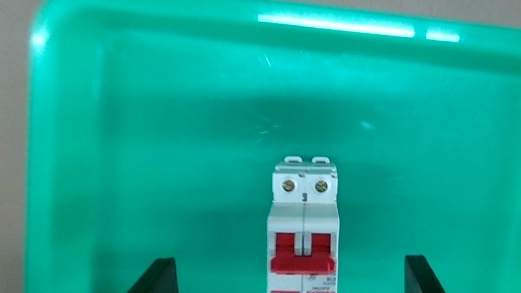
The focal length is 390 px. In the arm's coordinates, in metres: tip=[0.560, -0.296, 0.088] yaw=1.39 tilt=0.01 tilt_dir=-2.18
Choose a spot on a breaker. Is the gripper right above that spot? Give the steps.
Breaker: at (304, 231)
Spot straight below the gripper: (295, 234)
Error right in the image ≈ 0.005 m
Error up in the image ≈ 0.001 m
Image right, in the arm's axes = (cos(yaw), sin(yaw)) = (cos(1.39), sin(1.39)) = (0.180, 0.984)
Image up, in the arm's axes = (-sin(yaw), cos(yaw)) = (-0.984, 0.180)
Move = error right × image right + error up × image up = 0.005 × (0.180, 0.984) + 0.001 × (-0.984, 0.180) = (0.000, 0.005) m
Goal = tip + move = (0.560, -0.296) + (0.000, 0.005) = (0.560, -0.291) m
Distance to move = √(0.000² + 0.005²) = 0.005 m
Lined up (within 0.02 m)? 0.005 < 0.02, so yes
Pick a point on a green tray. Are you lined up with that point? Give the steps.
Green tray: at (95, 131)
Spot straight below the gripper: (295, 234)
Error right in the image ≈ -0.132 m
Error up in the image ≈ 0.045 m
Image right, in the arm's axes = (cos(yaw), sin(yaw)) = (cos(1.39), sin(1.39)) = (0.180, 0.984)
Image up, in the arm's axes = (-sin(yaw), cos(yaw)) = (-0.984, 0.180)
Move = error right × image right + error up × image up = -0.132 × (0.180, 0.984) + 0.045 × (-0.984, 0.180) = (-0.068, -0.122) m
Goal = tip + move = (0.560, -0.296) + (-0.068, -0.122) = (0.492, -0.418) m
Distance to move = √((-0.068)² + (-0.122)²) = 0.140 m
Lined up (within 0.02 m)? 0.140 ≥ 0.02, so no
